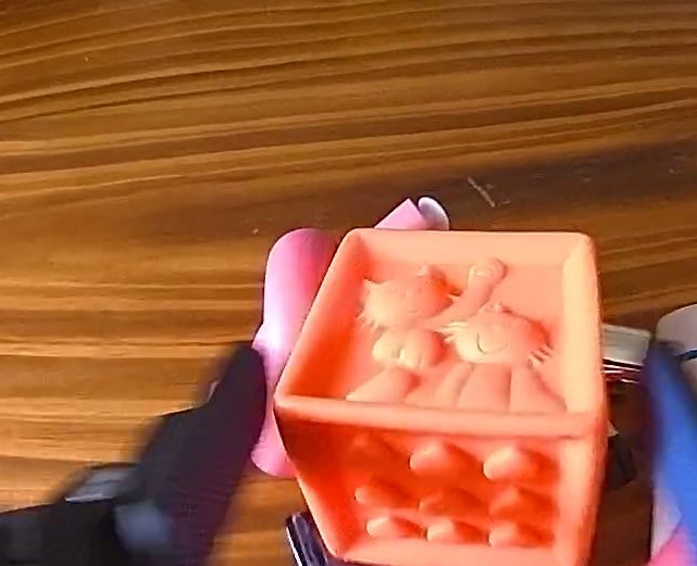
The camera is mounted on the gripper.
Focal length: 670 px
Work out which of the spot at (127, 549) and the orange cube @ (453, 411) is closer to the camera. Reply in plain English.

Comparing the spot at (127, 549) with the orange cube @ (453, 411), the nearer to the camera is the spot at (127, 549).

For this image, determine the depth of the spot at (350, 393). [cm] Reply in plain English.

Relative to the camera, the spot at (350, 393) sits at a depth of 10.9 centimeters.

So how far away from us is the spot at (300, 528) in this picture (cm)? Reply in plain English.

From the lens, the spot at (300, 528) is about 14.6 centimeters away.

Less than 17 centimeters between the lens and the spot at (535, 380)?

Yes.

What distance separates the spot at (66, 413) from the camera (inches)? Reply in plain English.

In this image, the depth of the spot at (66, 413) is roughly 6.9 inches.

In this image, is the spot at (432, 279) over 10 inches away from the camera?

No.

